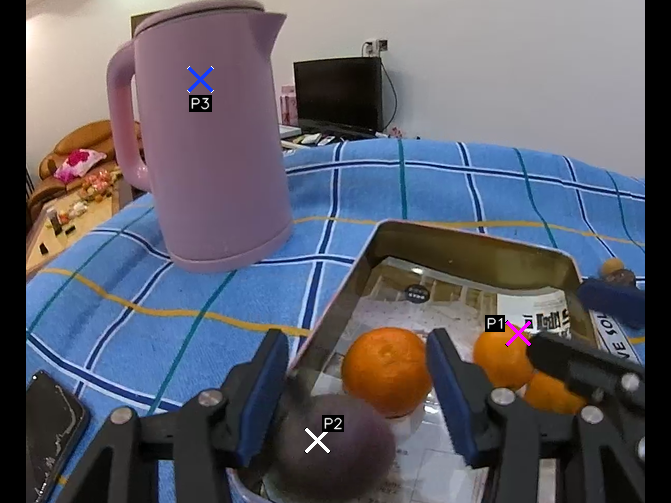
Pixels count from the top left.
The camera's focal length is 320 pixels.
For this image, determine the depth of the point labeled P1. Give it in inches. That's 5.8 inches.
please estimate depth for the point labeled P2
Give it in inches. Approximately 3.7 inches.
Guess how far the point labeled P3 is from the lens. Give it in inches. 7.5 inches from the camera.
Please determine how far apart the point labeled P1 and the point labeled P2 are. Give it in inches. About 4.7 inches apart.
